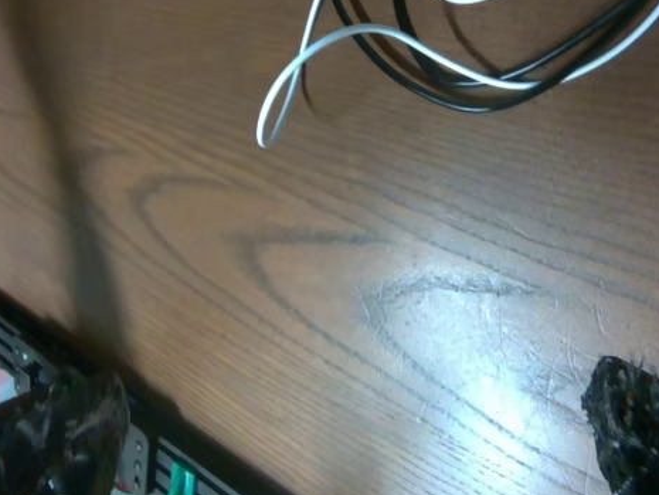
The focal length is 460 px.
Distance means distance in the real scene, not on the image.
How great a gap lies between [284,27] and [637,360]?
24.4 centimetres

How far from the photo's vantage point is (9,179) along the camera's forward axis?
1.495ft

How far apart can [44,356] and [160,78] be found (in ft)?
0.923

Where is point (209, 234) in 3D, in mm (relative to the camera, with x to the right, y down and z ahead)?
(-83, -9, 322)

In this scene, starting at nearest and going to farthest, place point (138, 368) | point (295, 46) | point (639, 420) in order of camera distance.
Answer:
point (639, 420) → point (295, 46) → point (138, 368)

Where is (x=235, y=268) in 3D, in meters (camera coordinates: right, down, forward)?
(-0.063, 0.014, 0.313)

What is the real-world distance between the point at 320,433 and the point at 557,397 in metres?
0.150

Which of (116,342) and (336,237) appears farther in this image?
(116,342)

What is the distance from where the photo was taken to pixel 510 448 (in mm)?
233

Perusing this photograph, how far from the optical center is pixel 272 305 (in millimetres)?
302

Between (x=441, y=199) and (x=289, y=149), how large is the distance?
97 millimetres

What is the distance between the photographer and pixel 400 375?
0.854ft

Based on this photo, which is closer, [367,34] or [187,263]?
[367,34]

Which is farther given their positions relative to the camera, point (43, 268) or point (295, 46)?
point (43, 268)

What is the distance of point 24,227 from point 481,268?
1.447 feet

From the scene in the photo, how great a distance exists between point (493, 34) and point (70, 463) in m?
0.215

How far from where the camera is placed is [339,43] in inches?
9.56

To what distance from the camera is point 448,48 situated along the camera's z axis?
0.214 m

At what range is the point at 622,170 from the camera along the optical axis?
18.5 cm

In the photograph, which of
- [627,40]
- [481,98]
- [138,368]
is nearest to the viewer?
[627,40]

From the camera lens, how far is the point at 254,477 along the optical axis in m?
0.343

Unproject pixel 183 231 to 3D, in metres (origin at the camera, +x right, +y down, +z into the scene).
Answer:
(-0.105, -0.011, 0.334)

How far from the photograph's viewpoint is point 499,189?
0.698 feet
